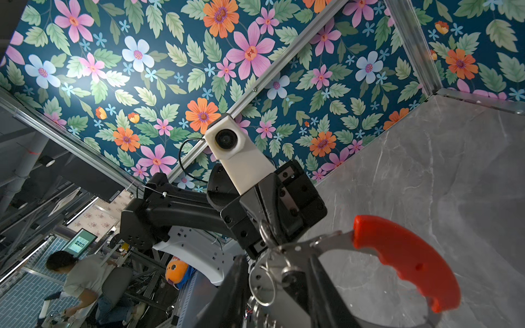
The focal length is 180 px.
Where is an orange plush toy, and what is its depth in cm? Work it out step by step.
Position in the image: (177, 267)
Opposite edges: (167, 266), (183, 277)
Size in the image = √((183 - 167)² + (277 - 266)²) = 19 px
Physical size ≈ 9.3 cm
Distance = focal length · physical size / size in the image = 180 · 9.3 / 19 = 88.1 cm
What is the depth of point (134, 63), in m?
0.560
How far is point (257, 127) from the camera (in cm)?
67.4
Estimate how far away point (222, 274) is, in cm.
46.7
